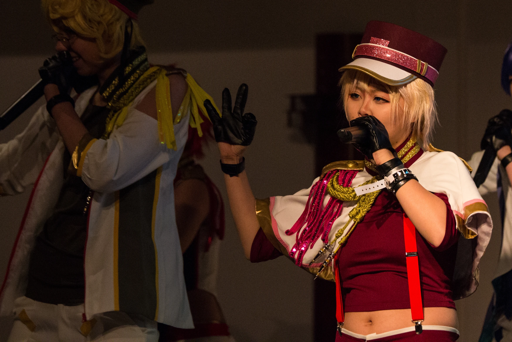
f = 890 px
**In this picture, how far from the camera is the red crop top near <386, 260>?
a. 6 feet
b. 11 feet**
a.

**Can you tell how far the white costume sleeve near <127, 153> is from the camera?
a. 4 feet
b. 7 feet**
b.

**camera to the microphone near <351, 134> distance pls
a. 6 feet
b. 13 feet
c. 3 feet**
a.

